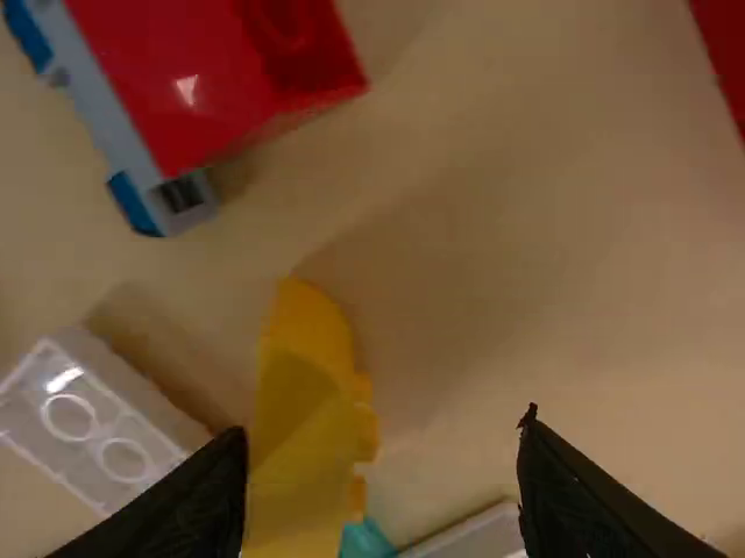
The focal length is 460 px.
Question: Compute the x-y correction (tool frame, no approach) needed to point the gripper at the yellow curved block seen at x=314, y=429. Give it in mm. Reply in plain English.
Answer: Just 13 millimetres to the left and 11 millimetres up.

